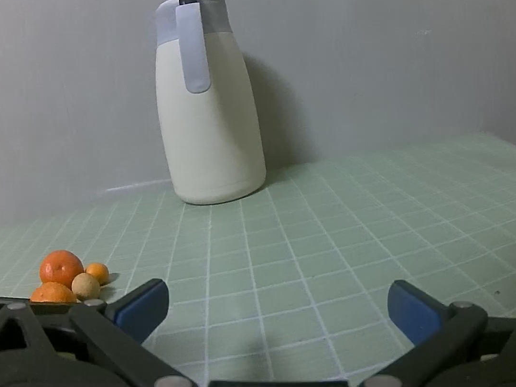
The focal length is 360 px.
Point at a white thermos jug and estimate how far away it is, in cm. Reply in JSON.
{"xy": [207, 111], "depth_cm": 41.6}
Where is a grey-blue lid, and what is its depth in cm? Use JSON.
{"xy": [212, 5], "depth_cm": 39.6}
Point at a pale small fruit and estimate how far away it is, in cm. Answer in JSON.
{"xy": [85, 285], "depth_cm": 26.3}
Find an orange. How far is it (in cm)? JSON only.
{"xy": [61, 266], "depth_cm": 27.3}
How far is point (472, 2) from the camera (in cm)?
54.0
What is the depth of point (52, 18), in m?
0.465
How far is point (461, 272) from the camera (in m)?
0.242
